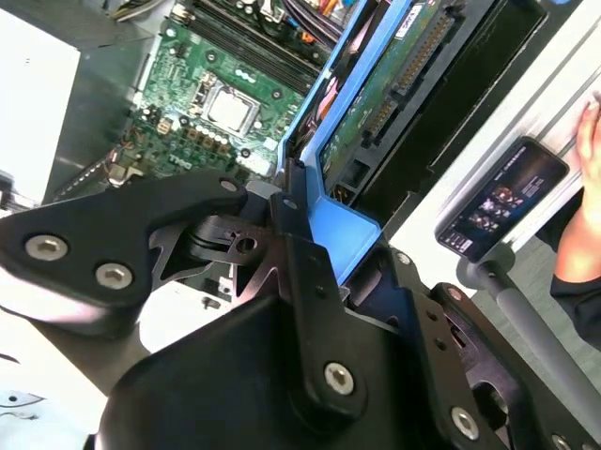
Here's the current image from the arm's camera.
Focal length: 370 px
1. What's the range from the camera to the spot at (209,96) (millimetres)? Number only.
386
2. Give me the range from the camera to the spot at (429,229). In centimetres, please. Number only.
49.7
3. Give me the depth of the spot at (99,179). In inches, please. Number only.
15.7
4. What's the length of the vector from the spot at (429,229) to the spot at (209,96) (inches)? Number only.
12.7
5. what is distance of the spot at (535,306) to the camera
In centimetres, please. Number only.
165.3
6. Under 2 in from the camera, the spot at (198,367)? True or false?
false
